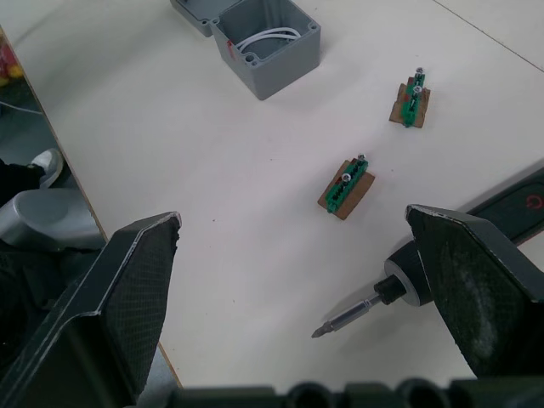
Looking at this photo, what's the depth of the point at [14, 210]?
From where the picture was taken, the point at [14, 210] is about 445 mm away.

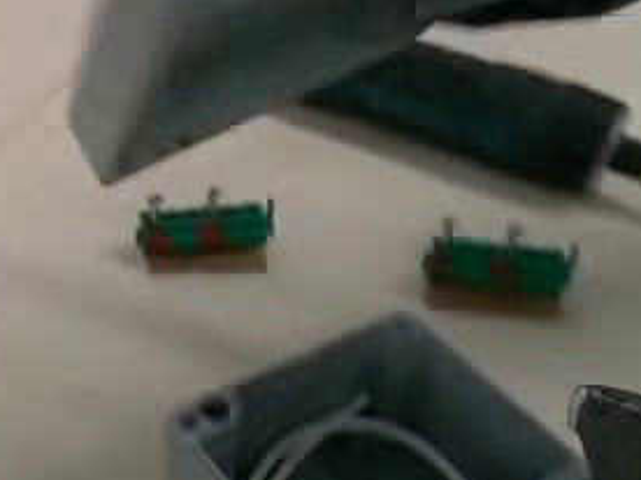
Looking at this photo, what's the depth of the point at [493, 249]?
From where the picture was taken, the point at [493, 249] is about 324 mm away.

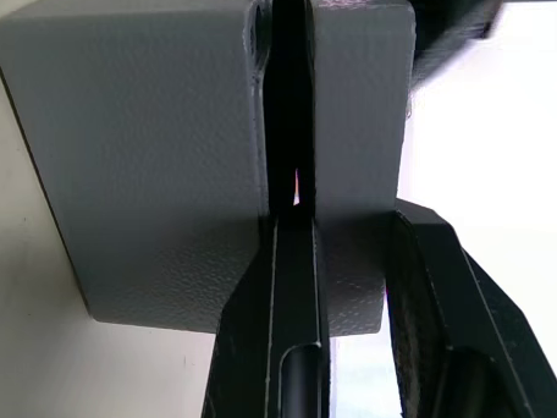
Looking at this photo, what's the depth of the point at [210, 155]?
From where the picture was taken, the point at [210, 155] is about 82 mm away.

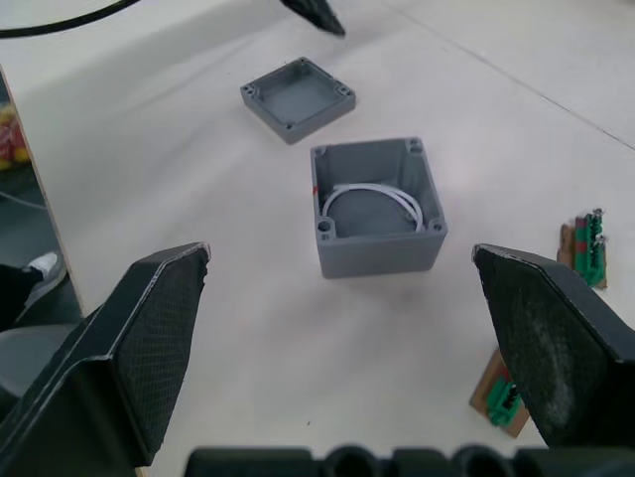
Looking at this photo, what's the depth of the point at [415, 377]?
From where the picture was taken, the point at [415, 377] is about 205 mm away.

